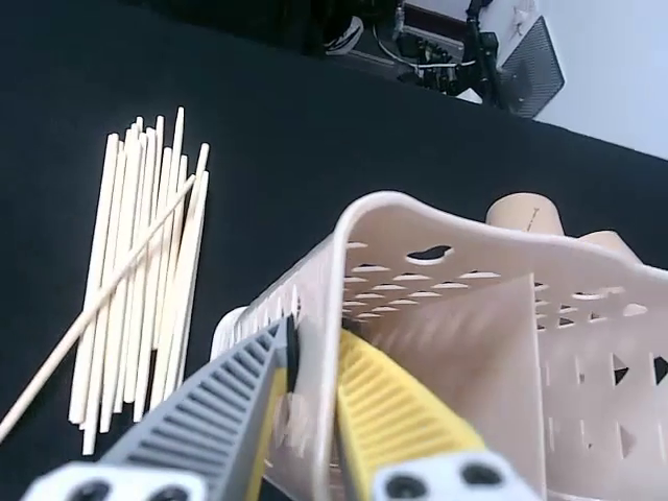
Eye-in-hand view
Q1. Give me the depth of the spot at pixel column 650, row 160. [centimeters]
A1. It's about 51.5 cm away.

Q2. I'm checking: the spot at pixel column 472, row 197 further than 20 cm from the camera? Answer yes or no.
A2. Yes.

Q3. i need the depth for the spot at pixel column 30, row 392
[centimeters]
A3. 24.0 cm or so.

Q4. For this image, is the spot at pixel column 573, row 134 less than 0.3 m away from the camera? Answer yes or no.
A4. No.

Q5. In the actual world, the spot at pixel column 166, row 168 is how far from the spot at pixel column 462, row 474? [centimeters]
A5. Somewhere around 30.6 cm.

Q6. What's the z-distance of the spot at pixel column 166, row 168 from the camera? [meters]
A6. That's 0.332 m.

